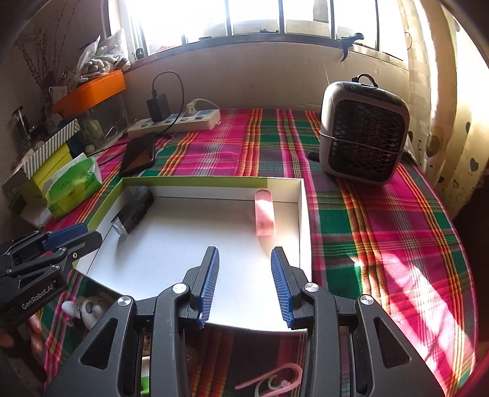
To grasp the pink case, the gripper must open about 2 cm.
The grey desk fan sits 18 cm from the camera.
